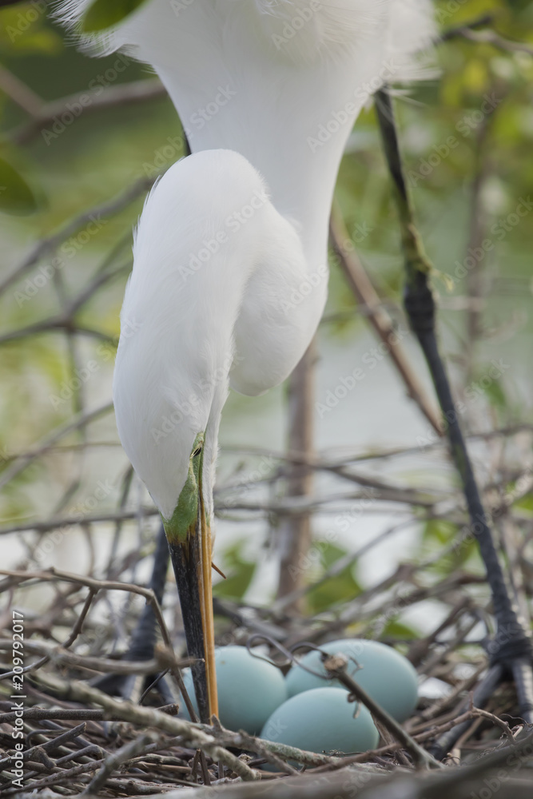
**How far does the twig at (379, 317) lie from the point of view of this shot? Tell me briefly.**
Maybe 718 mm.

**the blue egg at (369, 677) vs the dry stick at (298, 479), which is further away
Answer in a sentence.**
The dry stick, it's more distant.

**Depth to point (274, 37), please. Tell me briefly.**
Roughly 535 mm from the viewpoint.

